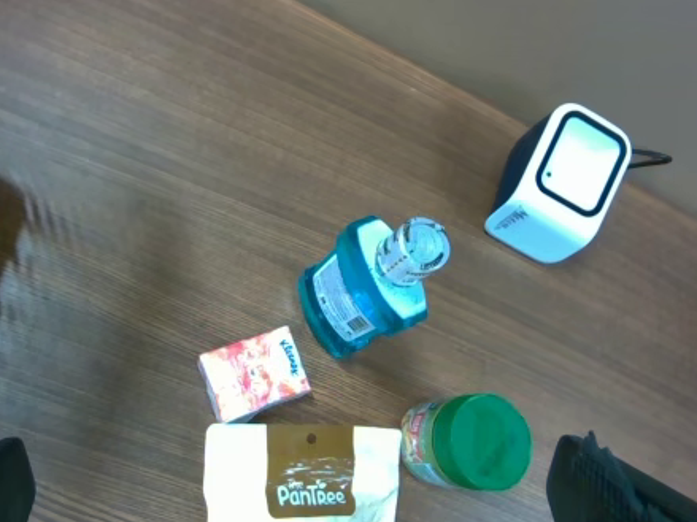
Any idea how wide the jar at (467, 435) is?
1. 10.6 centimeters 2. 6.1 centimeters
2.
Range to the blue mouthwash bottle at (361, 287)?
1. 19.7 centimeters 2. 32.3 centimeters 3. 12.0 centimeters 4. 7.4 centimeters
2.
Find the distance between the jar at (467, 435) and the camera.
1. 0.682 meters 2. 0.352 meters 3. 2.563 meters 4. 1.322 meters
2.
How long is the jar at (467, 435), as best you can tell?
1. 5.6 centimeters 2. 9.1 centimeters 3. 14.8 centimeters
2.
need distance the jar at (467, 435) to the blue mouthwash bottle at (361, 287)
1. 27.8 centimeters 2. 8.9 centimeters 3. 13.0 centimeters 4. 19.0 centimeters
3.
